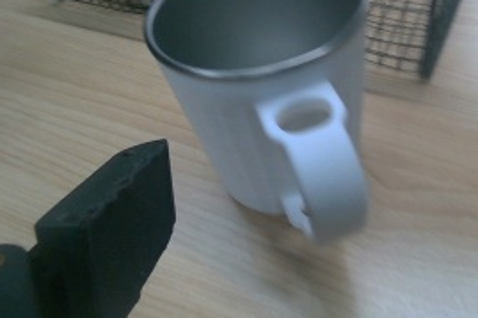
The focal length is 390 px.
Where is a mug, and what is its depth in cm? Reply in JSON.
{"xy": [263, 75], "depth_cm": 12.1}
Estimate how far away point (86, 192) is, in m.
0.068
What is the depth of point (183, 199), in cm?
21.5
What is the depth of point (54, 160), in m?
0.246
